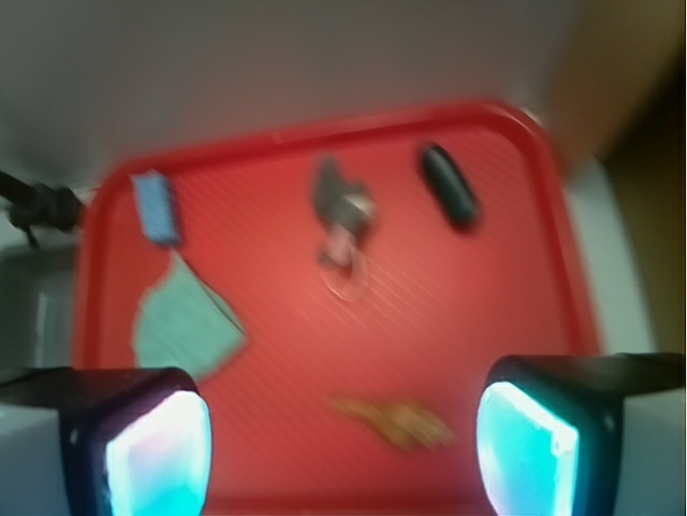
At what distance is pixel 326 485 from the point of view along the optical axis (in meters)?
0.264

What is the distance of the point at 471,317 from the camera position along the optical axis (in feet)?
0.897

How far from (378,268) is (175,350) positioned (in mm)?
189

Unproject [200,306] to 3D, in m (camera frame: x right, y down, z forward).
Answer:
(-0.111, 0.038, 0.310)

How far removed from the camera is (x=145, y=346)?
31.2cm

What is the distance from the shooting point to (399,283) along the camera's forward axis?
287mm

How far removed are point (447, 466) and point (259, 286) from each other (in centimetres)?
20.3

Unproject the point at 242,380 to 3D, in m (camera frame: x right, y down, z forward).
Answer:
(-0.071, 0.098, 0.294)

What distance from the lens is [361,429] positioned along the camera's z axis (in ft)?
0.886

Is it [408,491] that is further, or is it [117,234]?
[117,234]

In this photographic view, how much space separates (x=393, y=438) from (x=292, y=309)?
5.01 inches

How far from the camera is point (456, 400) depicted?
0.262m

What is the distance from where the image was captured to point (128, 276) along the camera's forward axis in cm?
33.3

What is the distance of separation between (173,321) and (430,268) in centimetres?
22.7

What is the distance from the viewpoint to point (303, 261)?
305 millimetres

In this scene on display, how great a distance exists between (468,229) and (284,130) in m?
0.186

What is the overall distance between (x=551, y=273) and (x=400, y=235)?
0.121 m

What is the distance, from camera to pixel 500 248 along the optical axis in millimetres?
280

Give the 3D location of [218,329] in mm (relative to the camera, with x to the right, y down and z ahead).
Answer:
(-93, 57, 302)
